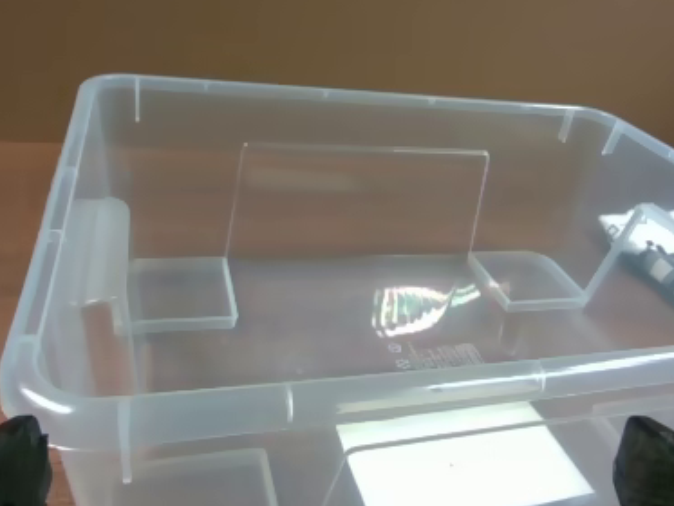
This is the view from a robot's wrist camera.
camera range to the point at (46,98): 21.1 inches.
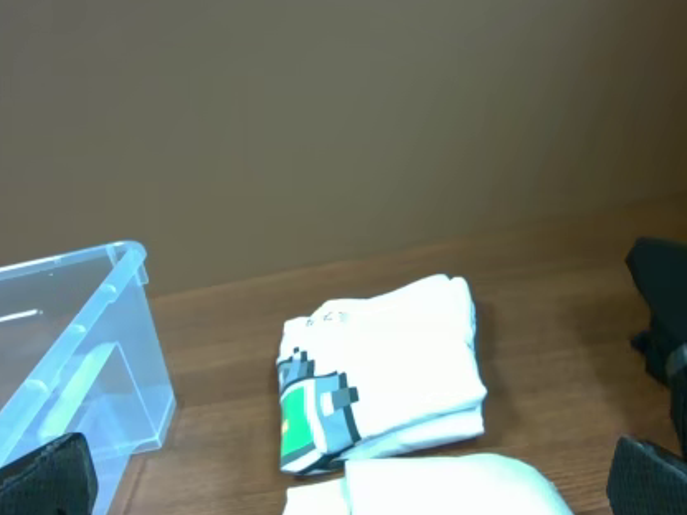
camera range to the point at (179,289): 25.4 inches.
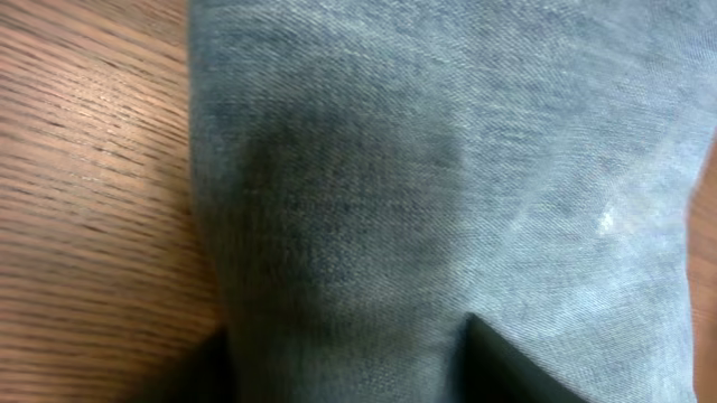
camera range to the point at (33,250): 3.3 inches.
